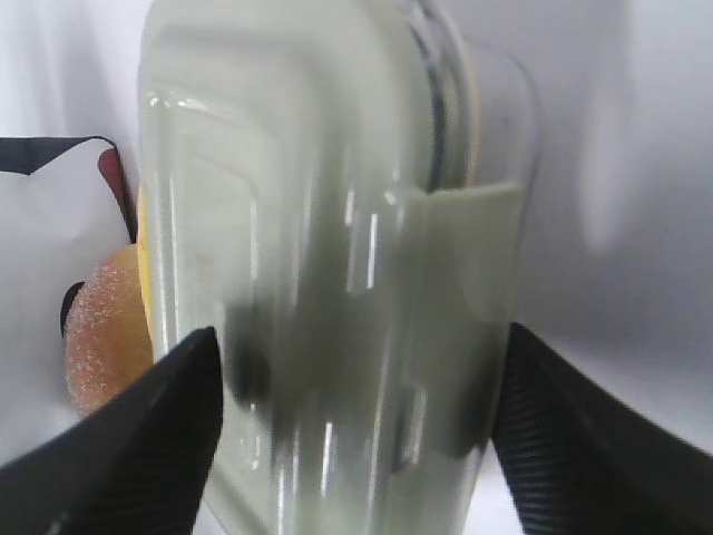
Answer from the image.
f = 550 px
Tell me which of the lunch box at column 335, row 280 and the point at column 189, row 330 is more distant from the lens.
The more distant is the point at column 189, row 330.
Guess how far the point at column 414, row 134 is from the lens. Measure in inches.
3in, roughly.
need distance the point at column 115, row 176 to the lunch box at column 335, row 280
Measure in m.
Around 0.29m.
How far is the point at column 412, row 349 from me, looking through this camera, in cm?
8cm, roughly.
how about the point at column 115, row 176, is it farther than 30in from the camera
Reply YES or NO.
NO.
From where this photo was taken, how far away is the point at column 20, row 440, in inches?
It's 11in away.
